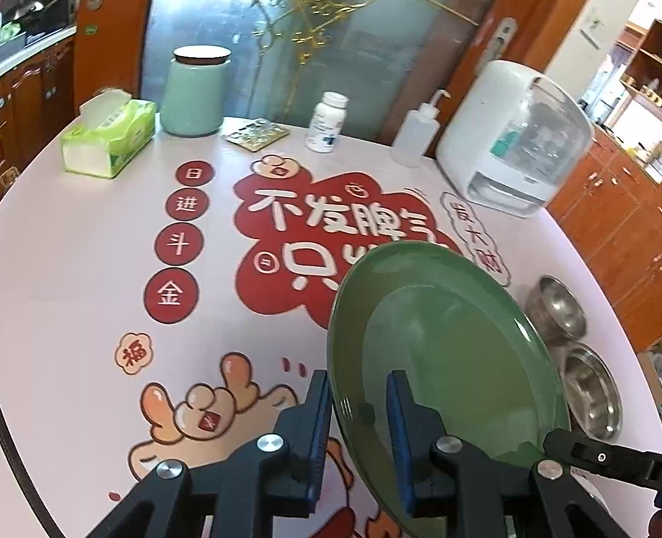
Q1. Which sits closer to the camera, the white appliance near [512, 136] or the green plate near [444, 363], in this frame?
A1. The green plate, I think.

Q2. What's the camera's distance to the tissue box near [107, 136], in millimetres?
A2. Close to 334 millimetres.

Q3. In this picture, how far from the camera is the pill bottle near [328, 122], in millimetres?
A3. 504 millimetres from the camera.

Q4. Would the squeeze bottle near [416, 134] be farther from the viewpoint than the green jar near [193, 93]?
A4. Yes

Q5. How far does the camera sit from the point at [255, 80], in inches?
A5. 21.4 inches, roughly.

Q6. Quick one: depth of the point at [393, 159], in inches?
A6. I'd say 24.3 inches.

